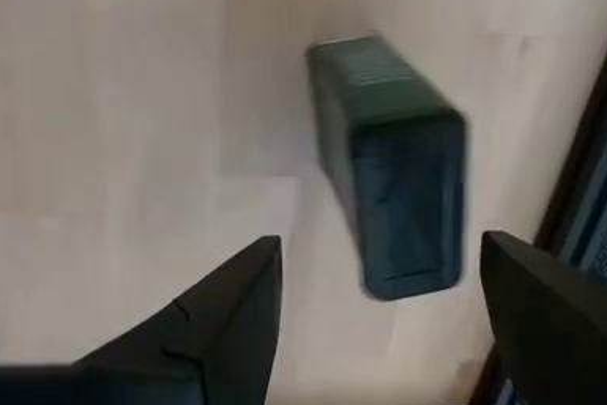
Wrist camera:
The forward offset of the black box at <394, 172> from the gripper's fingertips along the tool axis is 2.4 cm.
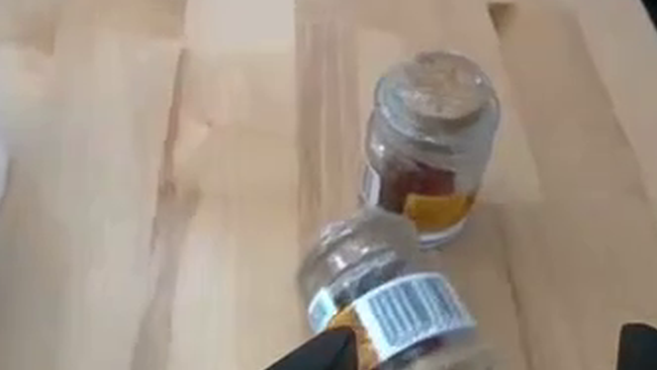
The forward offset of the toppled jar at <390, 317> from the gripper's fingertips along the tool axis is 5.1 cm.
